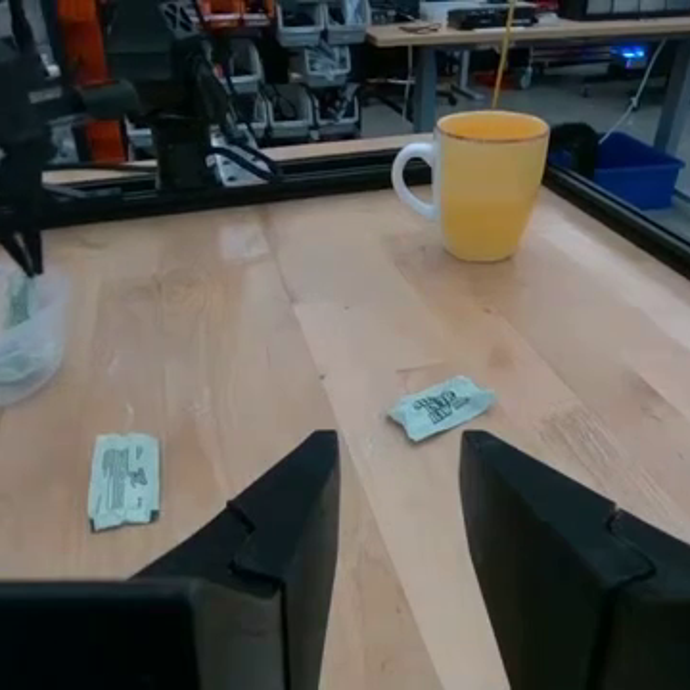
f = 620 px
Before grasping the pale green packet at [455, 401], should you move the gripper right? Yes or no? Yes
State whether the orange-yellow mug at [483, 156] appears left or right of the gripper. Right
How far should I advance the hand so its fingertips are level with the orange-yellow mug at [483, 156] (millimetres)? 365 millimetres
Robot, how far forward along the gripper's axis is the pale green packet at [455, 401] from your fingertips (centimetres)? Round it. 22 centimetres
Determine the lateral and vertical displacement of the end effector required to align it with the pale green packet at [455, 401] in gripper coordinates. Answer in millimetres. Right 56 millimetres, then down 95 millimetres
